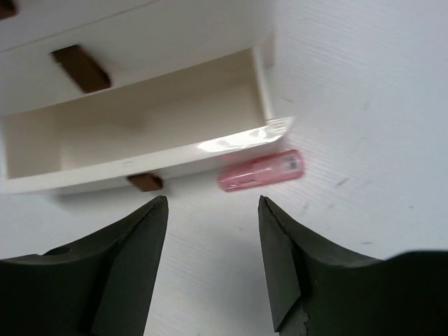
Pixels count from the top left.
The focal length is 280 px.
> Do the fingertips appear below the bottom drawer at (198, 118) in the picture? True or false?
True.
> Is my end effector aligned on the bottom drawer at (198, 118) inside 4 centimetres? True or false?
False.
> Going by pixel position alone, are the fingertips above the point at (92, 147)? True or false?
False.
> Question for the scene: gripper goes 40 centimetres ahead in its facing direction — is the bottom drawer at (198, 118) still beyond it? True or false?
False.
